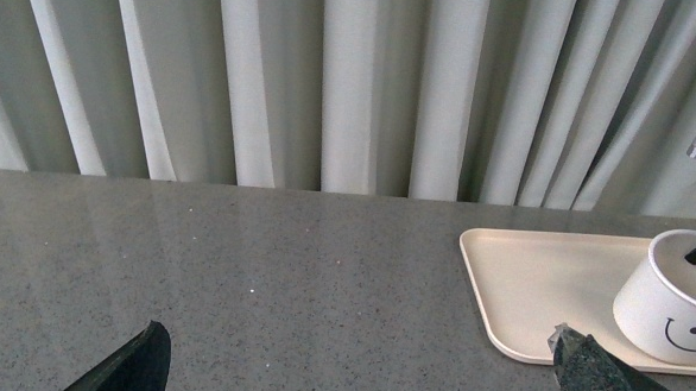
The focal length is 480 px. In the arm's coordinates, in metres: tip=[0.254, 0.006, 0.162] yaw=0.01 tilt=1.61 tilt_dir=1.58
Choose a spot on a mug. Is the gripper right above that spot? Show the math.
Mug: pixel (655, 304)
Going straight down, the gripper lands: below the picture
Gap right in the picture ≈ 0.286 m
Gap up in the picture ≈ 0.247 m
Picture right, in the arm's axes = (cos(yaw), sin(yaw)) = (cos(0.01), sin(0.01)) = (1.000, 0.010)
Picture up, in the arm's axes = (-sin(yaw), cos(yaw)) = (-0.010, 1.000)
Move = gap right × picture right + gap up × picture up = 0.286 × (1.000, 0.010) + 0.247 × (-0.010, 1.000) = (0.284, 0.250) m
Target = tip + move = (0.254, 0.006) + (0.284, 0.250) = (0.538, 0.256) m
Length of the move = √(0.284² + 0.250²) = 0.378 m
Lined up (within 0.02 m)? 0.378 ≥ 0.02, so no
